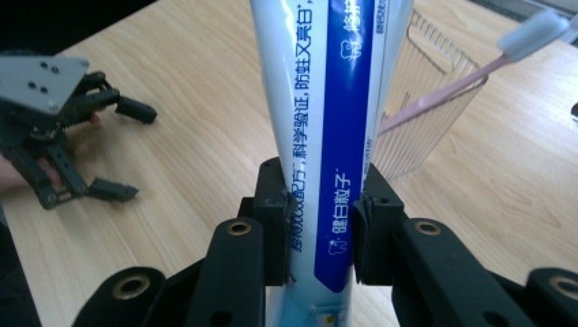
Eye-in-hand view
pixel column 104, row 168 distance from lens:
32.5 cm.
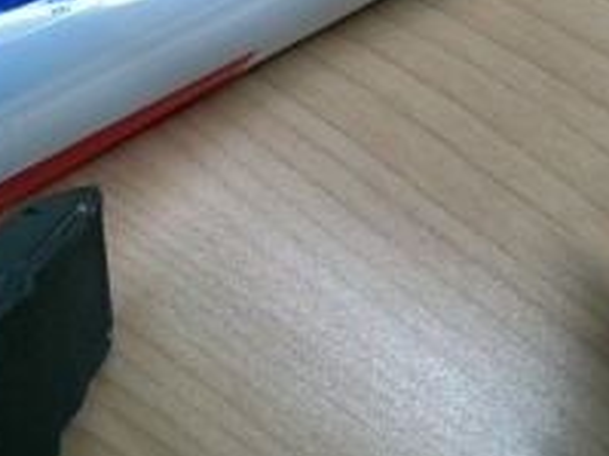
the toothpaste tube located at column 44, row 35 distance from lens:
9.5 cm.
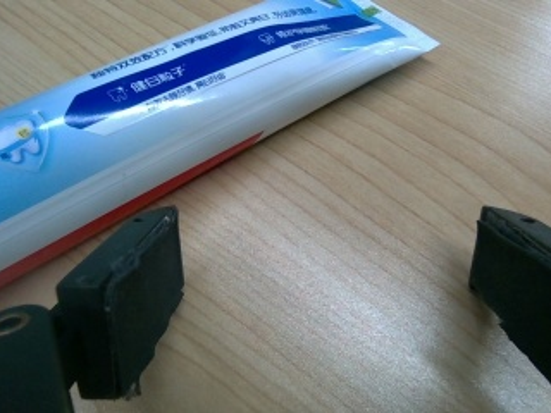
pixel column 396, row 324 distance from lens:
9.7 cm.
